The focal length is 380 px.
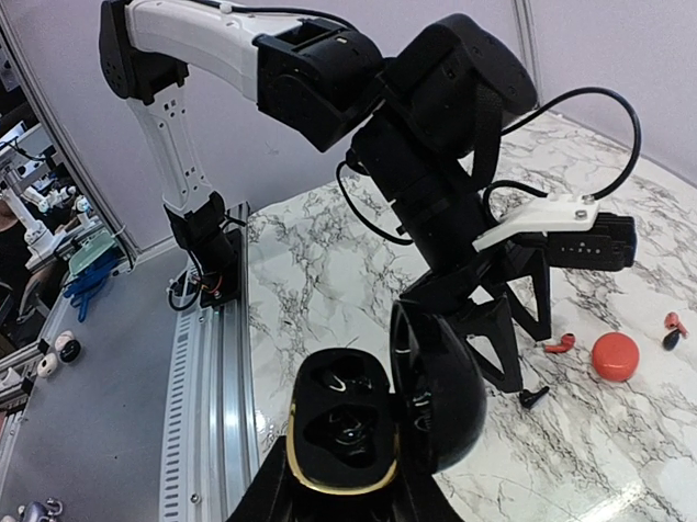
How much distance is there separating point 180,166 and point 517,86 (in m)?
0.41

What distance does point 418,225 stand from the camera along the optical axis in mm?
240

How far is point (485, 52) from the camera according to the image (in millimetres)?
170

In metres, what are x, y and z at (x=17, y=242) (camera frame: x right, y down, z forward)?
(-1.391, -0.075, 1.162)

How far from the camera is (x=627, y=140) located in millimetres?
559

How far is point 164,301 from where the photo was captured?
604 mm

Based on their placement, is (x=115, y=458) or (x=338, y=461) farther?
(x=115, y=458)

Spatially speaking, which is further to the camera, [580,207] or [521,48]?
[521,48]

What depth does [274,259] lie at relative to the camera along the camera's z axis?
1.955 ft

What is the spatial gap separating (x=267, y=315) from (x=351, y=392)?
0.44 m

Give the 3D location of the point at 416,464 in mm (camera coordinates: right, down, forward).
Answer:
(13, 38, 64)

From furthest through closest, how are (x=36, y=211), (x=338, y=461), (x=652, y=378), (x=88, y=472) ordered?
(x=36, y=211) > (x=88, y=472) > (x=652, y=378) > (x=338, y=461)

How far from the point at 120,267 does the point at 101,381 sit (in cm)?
36.4

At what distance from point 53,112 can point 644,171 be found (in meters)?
1.10

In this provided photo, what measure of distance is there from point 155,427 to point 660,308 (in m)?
0.60

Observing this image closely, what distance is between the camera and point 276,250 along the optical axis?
614mm

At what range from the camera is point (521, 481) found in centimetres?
24.6

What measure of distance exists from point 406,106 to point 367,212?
0.42 m

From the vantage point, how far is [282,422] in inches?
14.24

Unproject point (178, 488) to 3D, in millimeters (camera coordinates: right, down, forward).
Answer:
(-179, 243, 324)

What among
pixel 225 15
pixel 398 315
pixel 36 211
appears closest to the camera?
pixel 398 315

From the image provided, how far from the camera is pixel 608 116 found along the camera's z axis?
585mm
